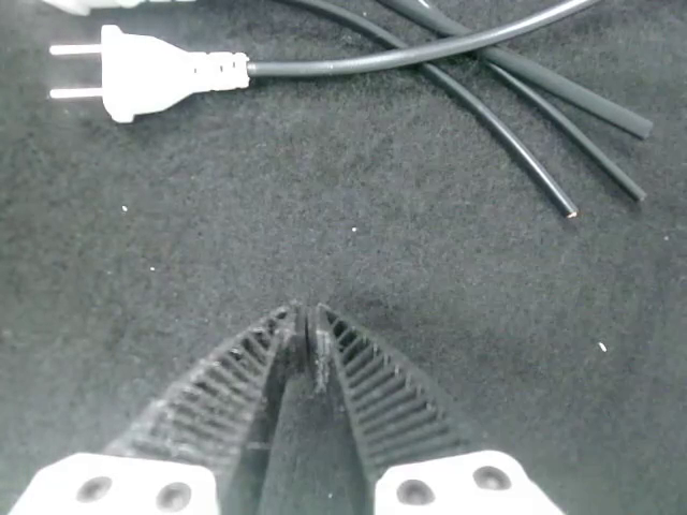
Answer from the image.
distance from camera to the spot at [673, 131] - 14.1 centimeters.
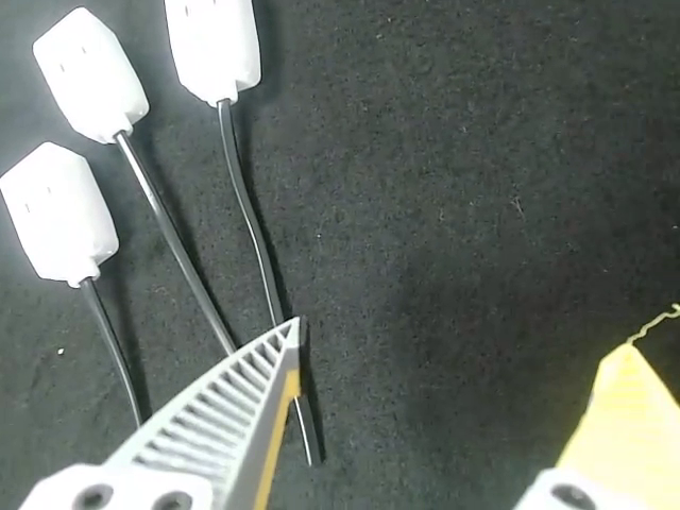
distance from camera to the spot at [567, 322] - 14.6 centimeters.
